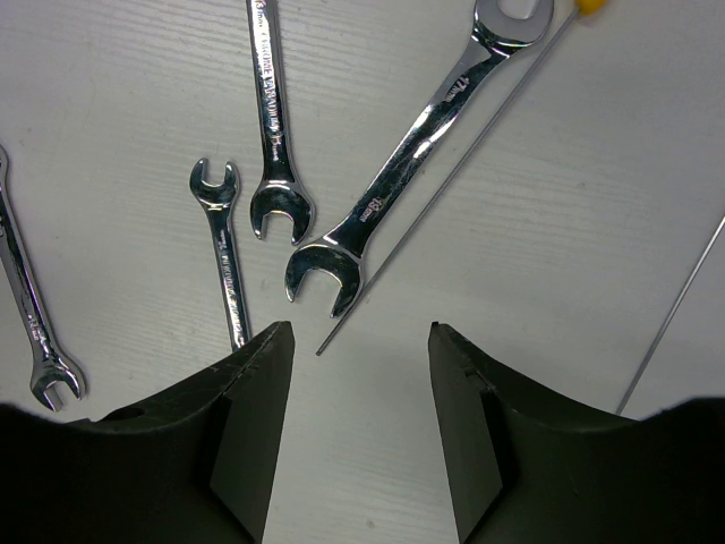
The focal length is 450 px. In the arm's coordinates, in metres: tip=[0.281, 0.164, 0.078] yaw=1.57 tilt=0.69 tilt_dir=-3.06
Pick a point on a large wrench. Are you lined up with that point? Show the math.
Large wrench: pixel (280, 193)
Going straight down, the gripper lands at: (371, 287)
Offset right in the picture ≈ -0.043 m
Offset up in the picture ≈ 0.047 m
Picture right, in the arm's axes = (cos(yaw), sin(yaw)) = (cos(1.57), sin(1.57)) = (0.001, 1.000)
Picture up, in the arm's axes = (-sin(yaw), cos(yaw)) = (-1.000, 0.001)
Move = offset right * picture right + offset up * picture up = -0.043 * (0.001, 1.000) + 0.047 * (-1.000, 0.001) = (-0.047, -0.043) m
Target = tip + move = (0.281, 0.164) + (-0.047, -0.043) = (0.234, 0.121) m
Distance to move = sqrt((-0.047)^2 + (-0.043)^2) = 0.064 m
Lined up (within 0.02 m)? 0.064 >= 0.02, so no
